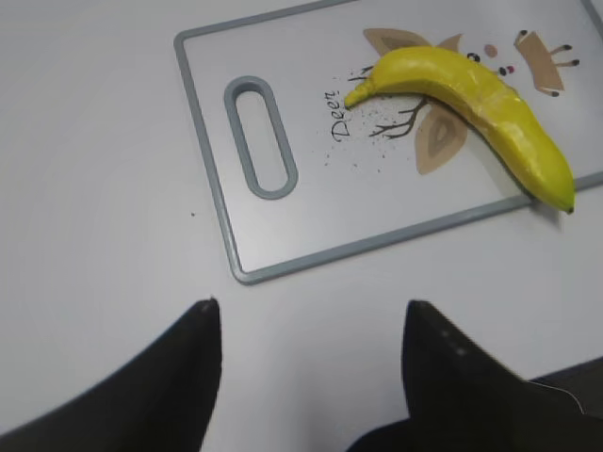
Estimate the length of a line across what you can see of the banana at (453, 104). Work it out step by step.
True span ~ 15.5 cm
Endpoints: (374, 66), (565, 159)
Span in the image = sqrt((565 - 374)**2 + (159 - 66)**2) = 212 px
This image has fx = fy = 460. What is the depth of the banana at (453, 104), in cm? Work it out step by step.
Depth = focal length * true span / span in the image = 460 * 15.5 / 212 = 33.6 cm
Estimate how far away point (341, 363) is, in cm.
32.7
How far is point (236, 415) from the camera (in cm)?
31.7
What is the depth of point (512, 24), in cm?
40.1
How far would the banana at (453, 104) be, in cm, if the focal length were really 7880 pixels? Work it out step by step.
Depth = focal length * true span / span in the image = 7880 * 15.5 / 212 = 576.1 cm
